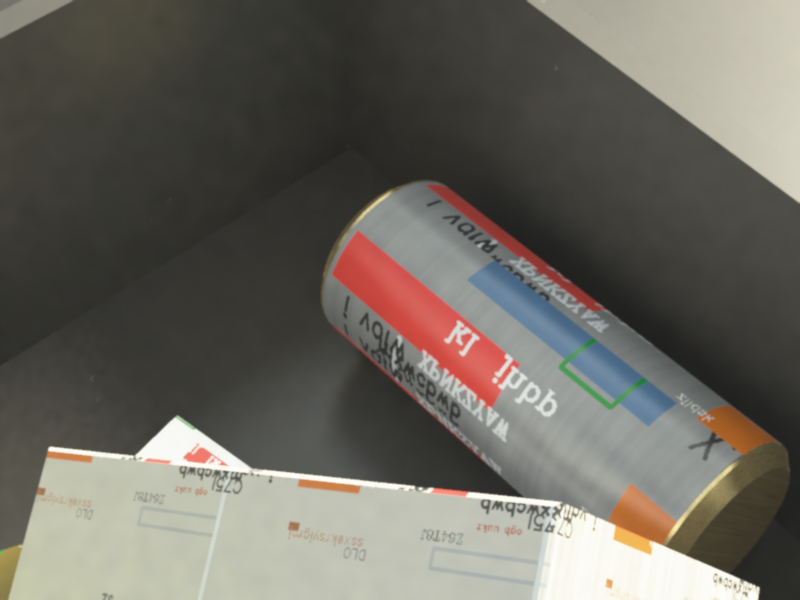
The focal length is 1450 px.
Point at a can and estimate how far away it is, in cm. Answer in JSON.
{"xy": [548, 378], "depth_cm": 36.6}
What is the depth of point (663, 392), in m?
0.359
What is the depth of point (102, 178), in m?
0.422
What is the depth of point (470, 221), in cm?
40.3
